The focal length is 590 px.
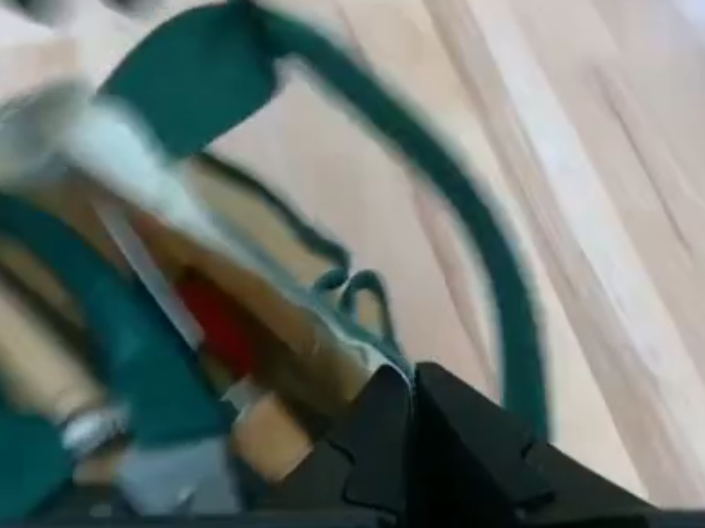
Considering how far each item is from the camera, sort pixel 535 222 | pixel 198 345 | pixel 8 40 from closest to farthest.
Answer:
1. pixel 198 345
2. pixel 535 222
3. pixel 8 40

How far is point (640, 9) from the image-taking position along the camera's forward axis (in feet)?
1.115

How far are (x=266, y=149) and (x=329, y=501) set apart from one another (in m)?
0.253

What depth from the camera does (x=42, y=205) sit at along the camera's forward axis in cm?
13.3

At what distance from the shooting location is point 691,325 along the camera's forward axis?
268mm

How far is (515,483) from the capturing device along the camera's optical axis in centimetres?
6.2

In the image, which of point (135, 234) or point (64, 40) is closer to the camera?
point (135, 234)

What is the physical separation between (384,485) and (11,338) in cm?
9.8

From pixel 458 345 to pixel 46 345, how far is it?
17.9cm

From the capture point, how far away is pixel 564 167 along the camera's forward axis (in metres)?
0.298

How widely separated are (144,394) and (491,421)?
0.073 m

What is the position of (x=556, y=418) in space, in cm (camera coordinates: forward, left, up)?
(25.0, -8.8, -6.6)

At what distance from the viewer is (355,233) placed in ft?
0.918

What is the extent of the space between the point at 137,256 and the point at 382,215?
168 millimetres

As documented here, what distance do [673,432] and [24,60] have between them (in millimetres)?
365

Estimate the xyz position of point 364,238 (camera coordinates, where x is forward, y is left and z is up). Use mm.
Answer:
(279, -5, 12)

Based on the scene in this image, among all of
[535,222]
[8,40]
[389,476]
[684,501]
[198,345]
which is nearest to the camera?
[389,476]

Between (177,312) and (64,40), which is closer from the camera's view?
(177,312)

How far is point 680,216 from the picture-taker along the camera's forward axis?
289mm

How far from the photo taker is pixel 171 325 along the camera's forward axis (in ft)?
0.407

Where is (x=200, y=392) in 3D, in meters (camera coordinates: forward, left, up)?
(0.119, 0.031, -0.026)

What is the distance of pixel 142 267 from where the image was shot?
128 mm
